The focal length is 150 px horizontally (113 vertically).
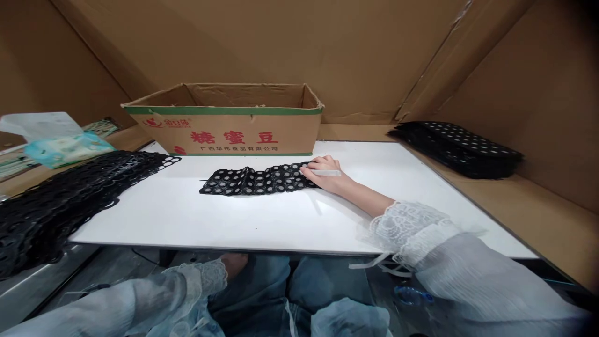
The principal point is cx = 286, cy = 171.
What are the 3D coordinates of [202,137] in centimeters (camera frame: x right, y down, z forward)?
(-20.4, -11.0, 36.0)

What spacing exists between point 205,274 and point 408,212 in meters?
0.389

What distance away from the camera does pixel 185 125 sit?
1.083ft

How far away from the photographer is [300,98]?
0.526 m

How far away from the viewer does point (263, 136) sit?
349 millimetres

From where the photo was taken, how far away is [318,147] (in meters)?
0.468

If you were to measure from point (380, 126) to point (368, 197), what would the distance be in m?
0.512

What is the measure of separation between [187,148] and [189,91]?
311 millimetres

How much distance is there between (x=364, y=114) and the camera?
57.8 centimetres

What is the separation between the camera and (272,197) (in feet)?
0.964

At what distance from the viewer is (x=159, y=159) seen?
401 mm

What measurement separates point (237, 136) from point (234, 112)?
0.072 meters

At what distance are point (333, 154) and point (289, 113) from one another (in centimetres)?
20.4

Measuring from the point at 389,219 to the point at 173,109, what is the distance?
1.525 feet

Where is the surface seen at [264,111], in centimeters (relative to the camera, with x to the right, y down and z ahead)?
(-4.4, -16.2, 29.7)

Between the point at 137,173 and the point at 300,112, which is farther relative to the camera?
the point at 137,173

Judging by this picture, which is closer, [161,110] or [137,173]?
[161,110]

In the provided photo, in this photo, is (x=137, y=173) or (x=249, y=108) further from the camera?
(x=137, y=173)

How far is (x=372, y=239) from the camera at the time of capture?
0.207 m

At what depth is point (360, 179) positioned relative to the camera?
0.333 meters

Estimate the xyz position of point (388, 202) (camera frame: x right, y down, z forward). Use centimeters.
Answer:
(16.5, 6.5, 23.7)
